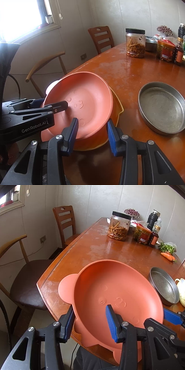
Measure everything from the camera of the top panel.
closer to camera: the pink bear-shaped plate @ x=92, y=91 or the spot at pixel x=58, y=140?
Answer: spot at pixel x=58, y=140
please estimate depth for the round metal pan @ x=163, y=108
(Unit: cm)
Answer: 14.8
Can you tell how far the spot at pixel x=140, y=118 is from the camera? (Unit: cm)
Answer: 14.9
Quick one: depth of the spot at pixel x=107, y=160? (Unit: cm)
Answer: 10.6
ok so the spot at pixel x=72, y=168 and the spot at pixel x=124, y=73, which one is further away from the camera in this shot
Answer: spot at pixel x=124, y=73
